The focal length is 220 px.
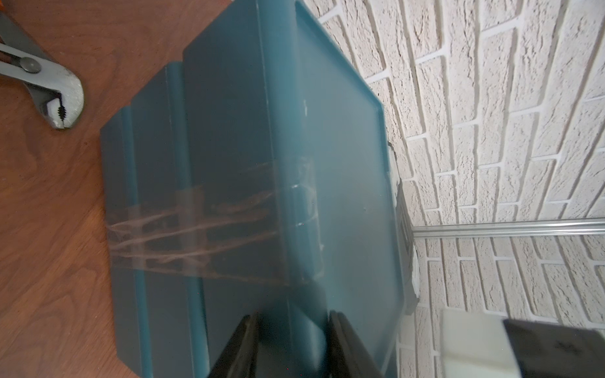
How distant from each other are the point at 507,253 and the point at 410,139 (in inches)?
20.49

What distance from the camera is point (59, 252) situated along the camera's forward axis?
7.20 inches

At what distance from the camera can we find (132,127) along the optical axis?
0.163 m

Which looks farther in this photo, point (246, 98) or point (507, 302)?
point (507, 302)

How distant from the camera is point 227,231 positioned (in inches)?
4.02

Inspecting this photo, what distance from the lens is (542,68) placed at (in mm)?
410

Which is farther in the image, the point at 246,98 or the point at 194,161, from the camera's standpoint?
the point at 194,161

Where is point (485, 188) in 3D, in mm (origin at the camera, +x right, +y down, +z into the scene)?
(543, 0, 664)

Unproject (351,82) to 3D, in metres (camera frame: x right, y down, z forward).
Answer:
(0.039, -0.081, 0.181)

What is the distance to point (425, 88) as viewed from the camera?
47.8 centimetres

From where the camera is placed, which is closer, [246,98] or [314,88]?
[246,98]

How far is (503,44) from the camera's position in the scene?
0.395 metres

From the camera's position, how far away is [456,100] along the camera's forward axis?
1.582 ft

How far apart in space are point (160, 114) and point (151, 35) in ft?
0.711

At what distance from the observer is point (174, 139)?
0.127 m

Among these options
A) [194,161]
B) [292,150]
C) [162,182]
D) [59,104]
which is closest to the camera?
[292,150]

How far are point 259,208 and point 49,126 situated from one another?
23.4 cm

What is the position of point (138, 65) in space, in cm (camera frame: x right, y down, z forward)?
(-19.3, -13.5, 25.4)

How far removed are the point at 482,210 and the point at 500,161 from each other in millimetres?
225

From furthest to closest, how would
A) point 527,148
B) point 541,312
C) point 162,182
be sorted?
point 541,312
point 527,148
point 162,182

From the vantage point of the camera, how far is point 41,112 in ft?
0.586

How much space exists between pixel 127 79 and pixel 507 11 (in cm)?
55.7

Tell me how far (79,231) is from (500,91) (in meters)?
0.693
